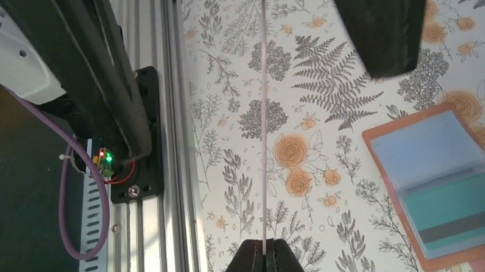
In this image, how far are the gripper's fingertips from the card holder at column 463, row 224? 28.2 cm.
